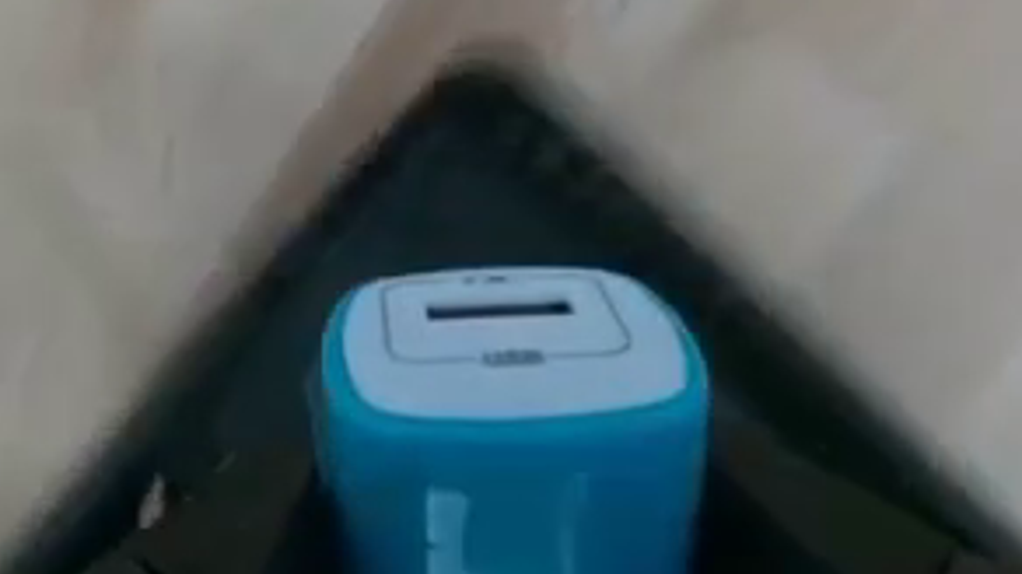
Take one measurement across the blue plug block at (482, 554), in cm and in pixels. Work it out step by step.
Real span ≈ 2.6 cm
Edge pixels: (341, 554), (691, 554)
Apparent span = 691 − 341 = 350 px
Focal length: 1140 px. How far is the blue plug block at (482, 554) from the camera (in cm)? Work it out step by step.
Distance = focal length × real span ÷ apparent span = 1140 × 2.6 ÷ 350 = 8.5 cm
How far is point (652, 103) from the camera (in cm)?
19.9
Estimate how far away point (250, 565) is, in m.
0.072
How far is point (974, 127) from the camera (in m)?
0.204
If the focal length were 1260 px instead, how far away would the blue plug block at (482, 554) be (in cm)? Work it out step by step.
Distance = focal length × real span ÷ apparent span = 1260 × 2.6 ÷ 350 = 9.4 cm
